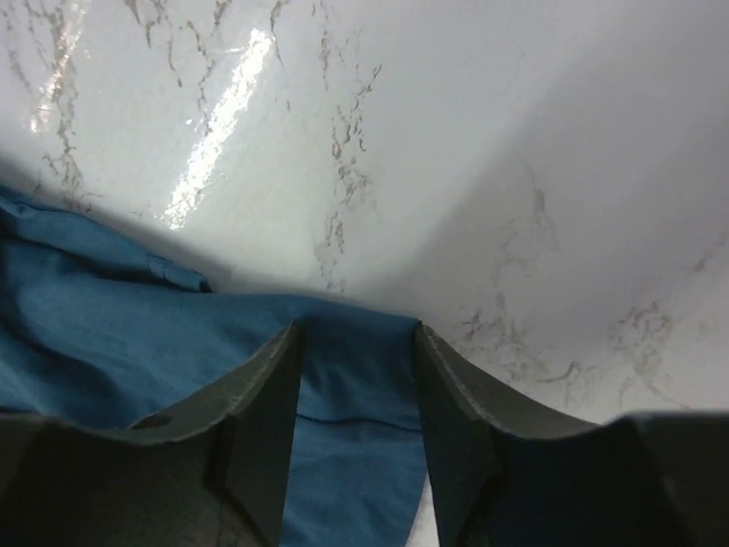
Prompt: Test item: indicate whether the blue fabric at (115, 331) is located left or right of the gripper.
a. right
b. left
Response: b. left

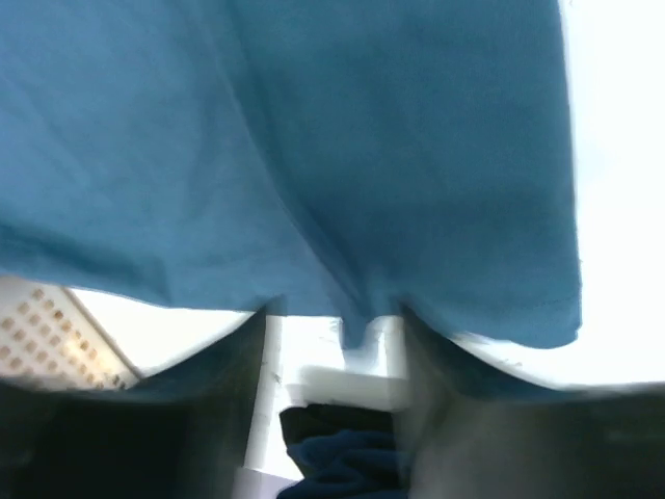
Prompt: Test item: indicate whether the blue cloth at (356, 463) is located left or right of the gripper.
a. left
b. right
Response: b. right

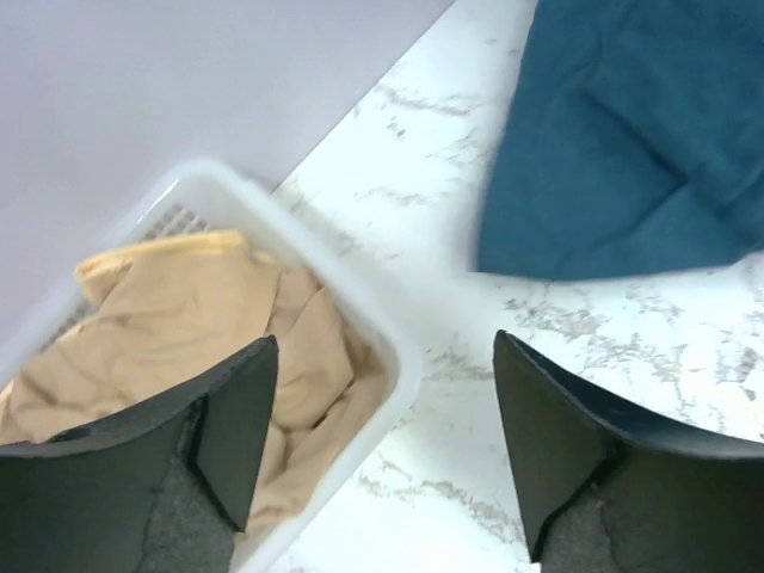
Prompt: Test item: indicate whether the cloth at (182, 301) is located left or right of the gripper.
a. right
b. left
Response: b. left

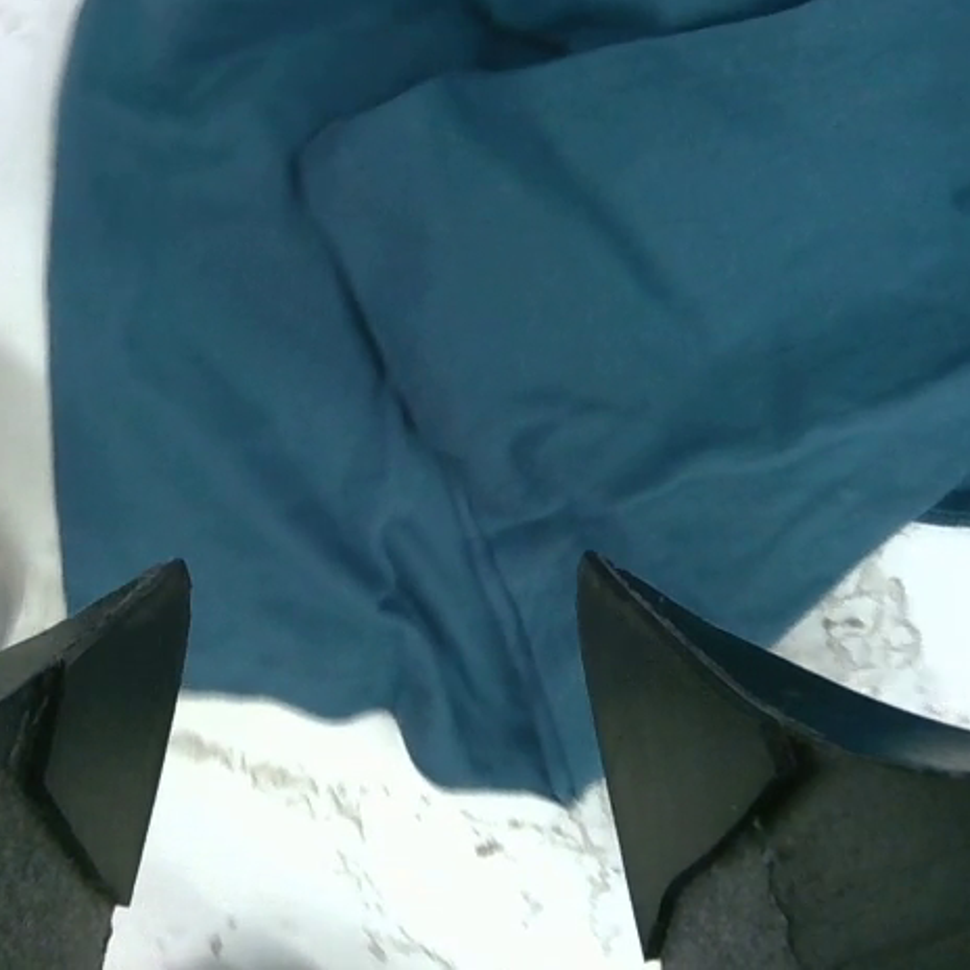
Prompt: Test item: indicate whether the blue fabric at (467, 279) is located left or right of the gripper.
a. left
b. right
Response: b. right

